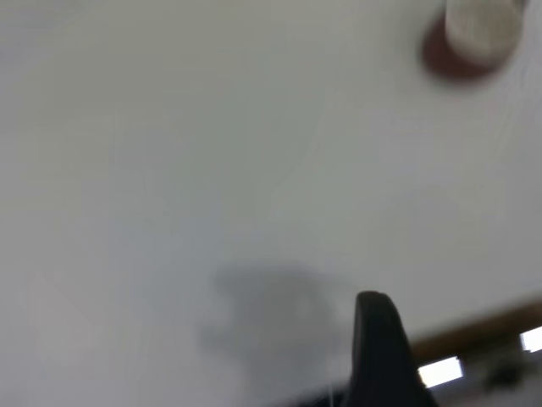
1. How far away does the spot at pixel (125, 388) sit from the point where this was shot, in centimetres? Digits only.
57.8
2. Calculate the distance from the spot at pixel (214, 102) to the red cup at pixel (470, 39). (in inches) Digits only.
11.4
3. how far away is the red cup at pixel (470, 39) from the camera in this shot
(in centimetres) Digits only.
54.9
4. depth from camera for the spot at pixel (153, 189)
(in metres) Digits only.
0.608
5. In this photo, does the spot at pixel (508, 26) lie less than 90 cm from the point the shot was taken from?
Yes
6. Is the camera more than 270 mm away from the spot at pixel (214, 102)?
Yes
